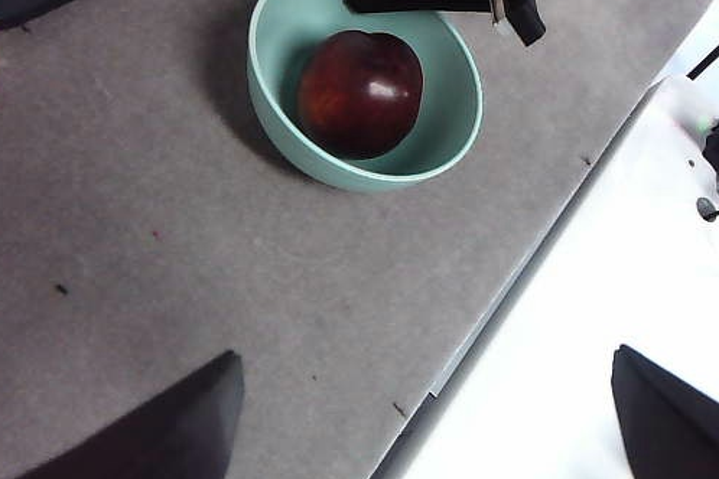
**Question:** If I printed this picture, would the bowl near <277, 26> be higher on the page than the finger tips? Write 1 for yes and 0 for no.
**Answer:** 1.

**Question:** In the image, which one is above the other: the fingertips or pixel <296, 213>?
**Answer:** Pixel <296, 213> appears above the fingertips in the image.

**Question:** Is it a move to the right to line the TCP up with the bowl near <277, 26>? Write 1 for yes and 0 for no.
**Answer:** 0

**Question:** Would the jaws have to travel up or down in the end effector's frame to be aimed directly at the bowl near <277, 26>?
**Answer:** Shift up.

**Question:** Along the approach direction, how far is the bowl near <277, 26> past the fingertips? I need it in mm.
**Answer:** Something like 228 mm.

